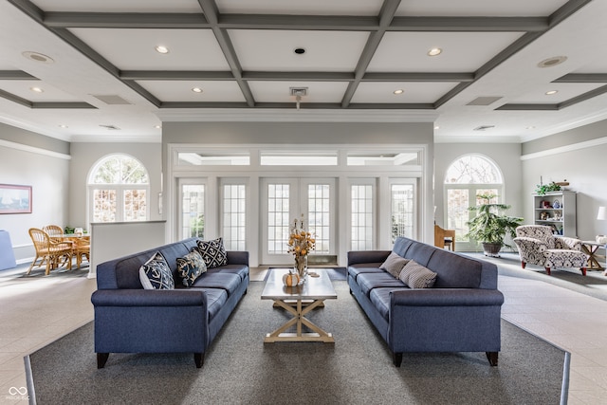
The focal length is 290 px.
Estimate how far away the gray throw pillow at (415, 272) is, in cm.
302.7
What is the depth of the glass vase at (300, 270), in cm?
326.0
